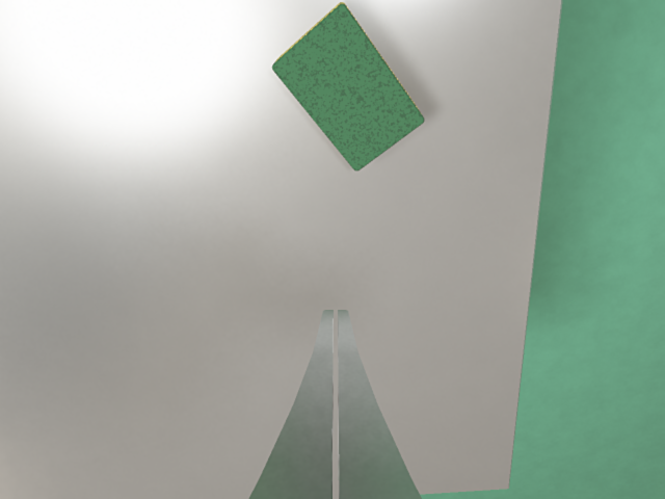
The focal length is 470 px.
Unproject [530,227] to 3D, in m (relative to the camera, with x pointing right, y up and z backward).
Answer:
(0.186, 0.021, -0.440)

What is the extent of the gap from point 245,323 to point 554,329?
1127 millimetres

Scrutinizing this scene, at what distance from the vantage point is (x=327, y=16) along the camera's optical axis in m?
0.323

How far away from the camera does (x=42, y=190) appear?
16.78 inches

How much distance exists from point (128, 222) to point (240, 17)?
8.38 inches

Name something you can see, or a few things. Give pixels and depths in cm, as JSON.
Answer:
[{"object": "sponge", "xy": [348, 88], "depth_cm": 34.6}]

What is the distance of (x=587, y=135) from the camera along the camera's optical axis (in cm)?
106.8

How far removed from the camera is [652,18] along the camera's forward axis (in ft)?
3.108

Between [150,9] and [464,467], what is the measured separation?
620 mm

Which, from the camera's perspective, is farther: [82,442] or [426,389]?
[82,442]

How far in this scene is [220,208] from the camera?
43.3 centimetres

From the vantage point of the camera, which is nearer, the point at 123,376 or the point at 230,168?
the point at 230,168

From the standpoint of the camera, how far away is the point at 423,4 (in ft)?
1.145

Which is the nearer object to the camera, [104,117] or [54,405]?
[104,117]

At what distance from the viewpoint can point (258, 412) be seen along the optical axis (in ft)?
1.865

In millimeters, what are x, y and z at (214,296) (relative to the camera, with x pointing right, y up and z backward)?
(-121, -49, -483)

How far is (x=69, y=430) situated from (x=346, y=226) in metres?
0.449

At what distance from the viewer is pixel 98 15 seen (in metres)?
0.354
